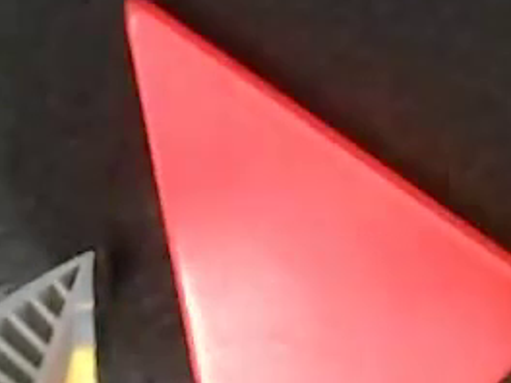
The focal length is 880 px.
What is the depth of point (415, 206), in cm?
10.8
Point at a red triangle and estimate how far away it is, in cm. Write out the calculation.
Pixel: (353, 318)
Edges: (183, 311), (502, 250)
Apparent size = √((502 - 183)² + (311 - 250)²) = 325 px
Physical size ≈ 4.1 cm
Distance = focal length × physical size / apparent size = 880 × 4.1 / 325 = 11.1 cm
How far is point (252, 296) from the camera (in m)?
0.11
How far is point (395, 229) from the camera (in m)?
0.11
